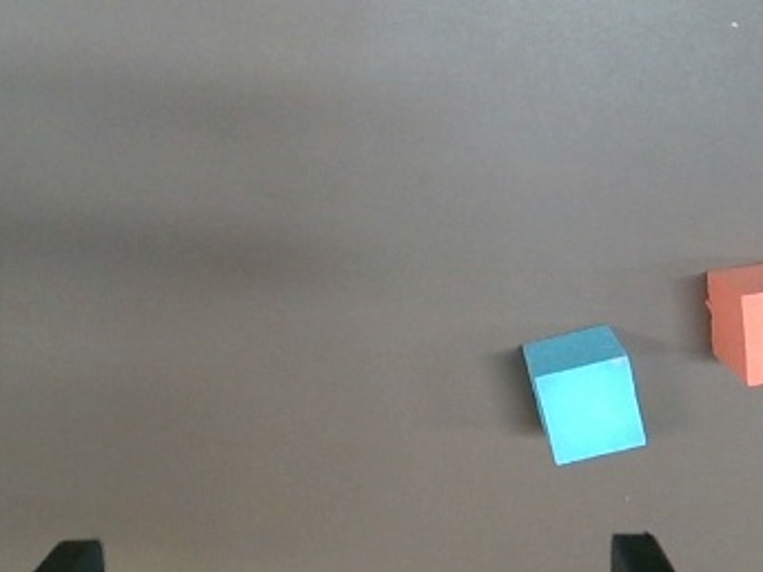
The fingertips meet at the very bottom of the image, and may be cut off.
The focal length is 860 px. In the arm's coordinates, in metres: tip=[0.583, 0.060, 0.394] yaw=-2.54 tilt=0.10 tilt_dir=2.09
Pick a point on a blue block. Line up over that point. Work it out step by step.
Blue block: at (582, 378)
Spot straight below the gripper: (399, 195)
Gap right in the image ≈ 0.110 m
Gap up in the image ≈ -0.103 m
Image right, in the arm's axes = (cos(yaw), sin(yaw)) = (cos(-2.54), sin(-2.54)) = (-0.824, -0.566)
Image up, in the arm's axes = (-sin(yaw), cos(yaw)) = (0.566, -0.824)
Move = gap right × image right + gap up × image up = 0.110 × (-0.824, -0.566) + (-0.103) × (0.566, -0.824) = (-0.149, 0.023) m
New position = tip + move = (0.583, 0.060) + (-0.149, 0.023) = (0.434, 0.083) m
Distance to move = √((-0.149)² + 0.023²) = 0.151 m
Lined up already (within 0.02 m)? 0.151 ≥ 0.02, so no
